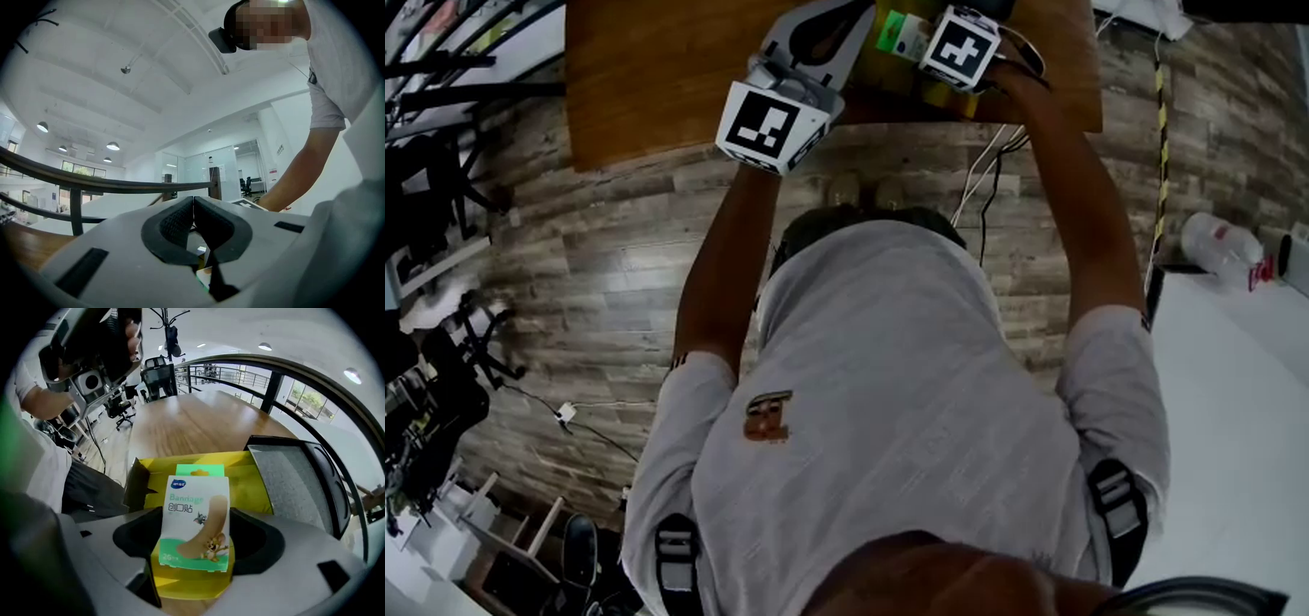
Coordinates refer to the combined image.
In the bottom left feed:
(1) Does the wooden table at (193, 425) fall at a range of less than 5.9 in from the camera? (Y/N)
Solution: N
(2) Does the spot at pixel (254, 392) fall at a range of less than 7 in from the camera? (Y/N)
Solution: N
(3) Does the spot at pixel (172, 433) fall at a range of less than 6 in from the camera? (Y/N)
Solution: N
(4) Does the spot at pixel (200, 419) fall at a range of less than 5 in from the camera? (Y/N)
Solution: N
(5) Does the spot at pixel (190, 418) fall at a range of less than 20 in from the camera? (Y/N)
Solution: Y
